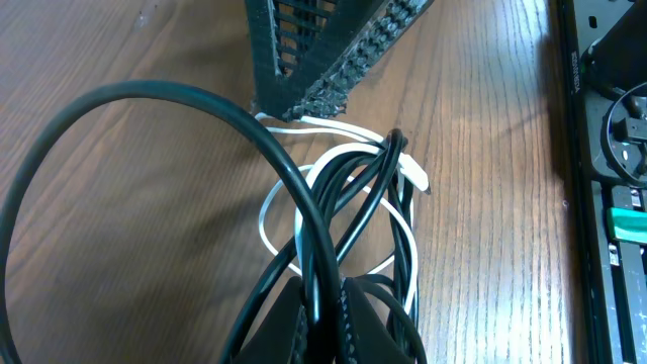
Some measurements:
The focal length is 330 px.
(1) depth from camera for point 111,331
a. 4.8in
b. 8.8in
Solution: b.
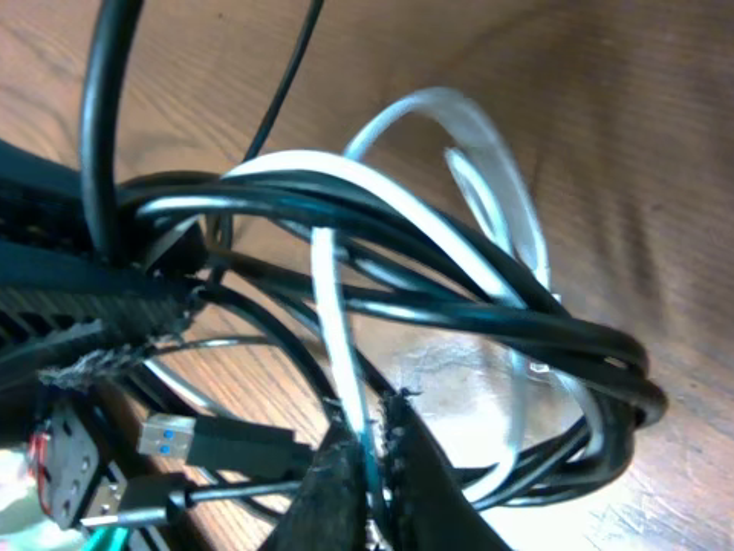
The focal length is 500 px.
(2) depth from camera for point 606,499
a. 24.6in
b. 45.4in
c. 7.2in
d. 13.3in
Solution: c.
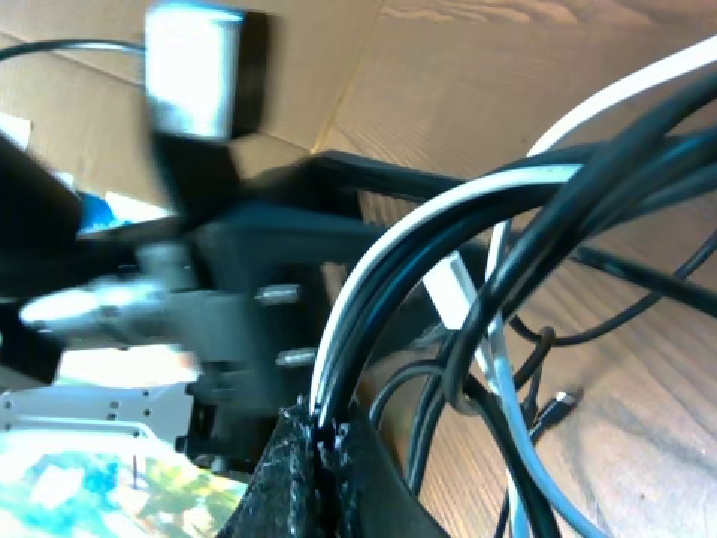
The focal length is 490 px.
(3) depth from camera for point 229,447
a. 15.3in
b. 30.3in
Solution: a.
